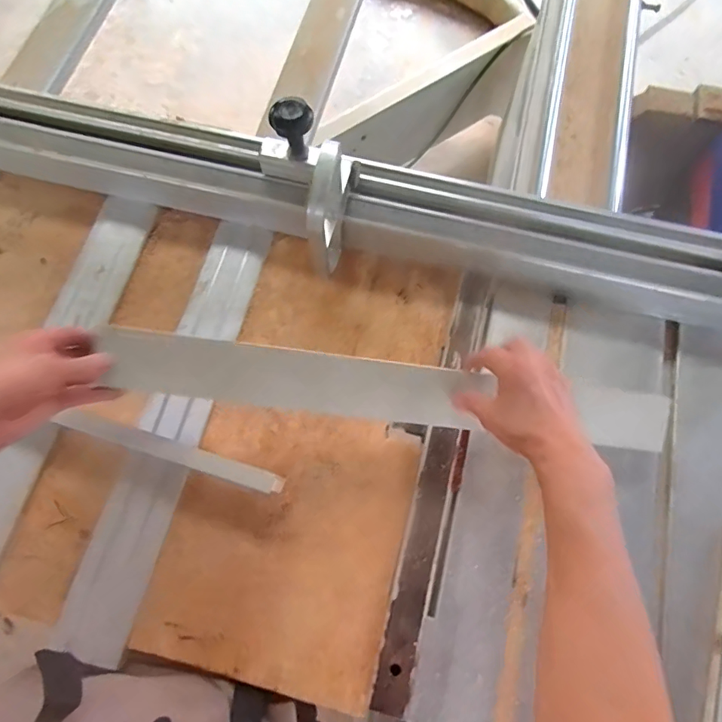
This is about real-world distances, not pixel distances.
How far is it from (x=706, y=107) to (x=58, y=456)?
120.4 cm

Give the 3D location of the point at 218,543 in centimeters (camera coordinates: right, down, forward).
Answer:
(-16.2, 20.8, 54.4)

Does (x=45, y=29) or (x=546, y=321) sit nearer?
(x=546, y=321)

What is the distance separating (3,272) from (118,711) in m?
0.572

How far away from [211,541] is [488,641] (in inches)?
12.62

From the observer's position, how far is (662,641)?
513 mm

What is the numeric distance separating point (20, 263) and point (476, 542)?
28.01 inches

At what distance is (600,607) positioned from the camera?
0.321 m

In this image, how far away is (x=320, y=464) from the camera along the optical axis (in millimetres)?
579

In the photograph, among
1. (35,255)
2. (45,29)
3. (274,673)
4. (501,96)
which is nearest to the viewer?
(274,673)

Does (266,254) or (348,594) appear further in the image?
(266,254)

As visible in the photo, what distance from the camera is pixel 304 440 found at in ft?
1.920

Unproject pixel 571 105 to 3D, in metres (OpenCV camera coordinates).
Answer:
(0.385, -0.468, 0.875)

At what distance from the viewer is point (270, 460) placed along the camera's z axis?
22.81 inches

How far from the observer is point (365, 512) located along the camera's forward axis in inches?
21.76

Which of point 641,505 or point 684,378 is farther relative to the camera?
point 684,378

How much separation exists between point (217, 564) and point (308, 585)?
0.349 ft

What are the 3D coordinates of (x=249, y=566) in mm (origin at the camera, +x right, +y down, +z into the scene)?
(-125, 231, 538)

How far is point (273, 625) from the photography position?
518 millimetres

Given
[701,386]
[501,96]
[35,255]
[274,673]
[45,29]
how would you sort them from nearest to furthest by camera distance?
[274,673] < [701,386] < [35,255] < [45,29] < [501,96]

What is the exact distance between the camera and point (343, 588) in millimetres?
523

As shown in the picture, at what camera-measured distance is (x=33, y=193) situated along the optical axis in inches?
27.77

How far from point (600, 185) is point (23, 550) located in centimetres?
100.8
